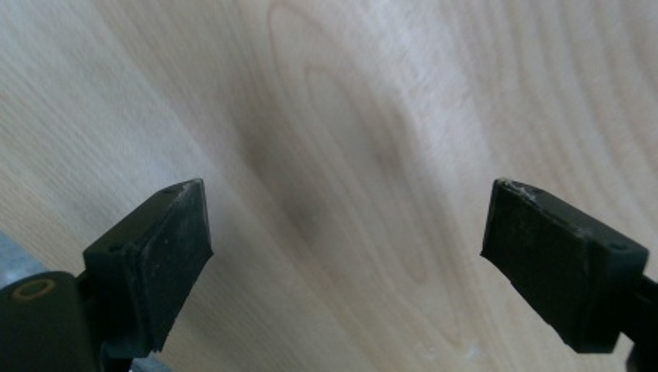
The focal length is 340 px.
Q1. What is the distance between the camera and the spot at <367, 75> (mm)? Return JSON.
A1. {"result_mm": 107}

Q2. Which is the more faraway one, the spot at <554, 237> or the spot at <41, 56>? Return JSON.
A2. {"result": "spot at <41, 56>"}

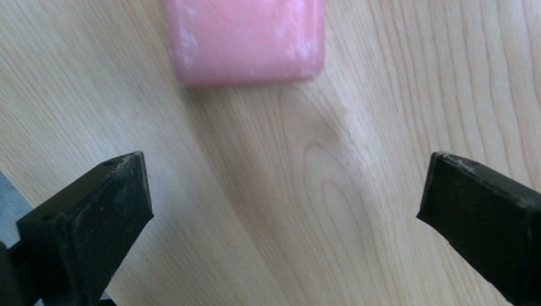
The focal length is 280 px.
Q3. What is the distance between the camera and the spot at <477, 166> (mm)? Return JSON.
A3. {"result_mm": 69}

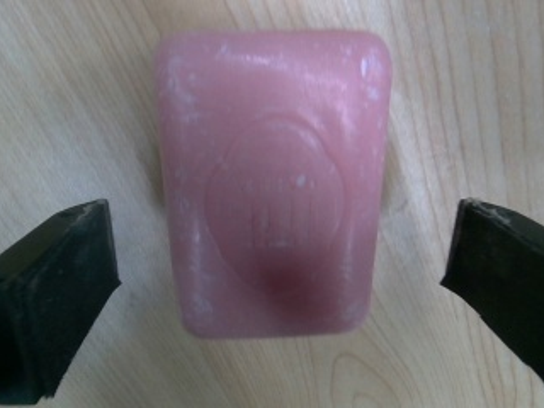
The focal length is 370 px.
Q4. What is the distance between the camera and the spot at <16, 118> (mm)? Return JSON.
A4. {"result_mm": 102}

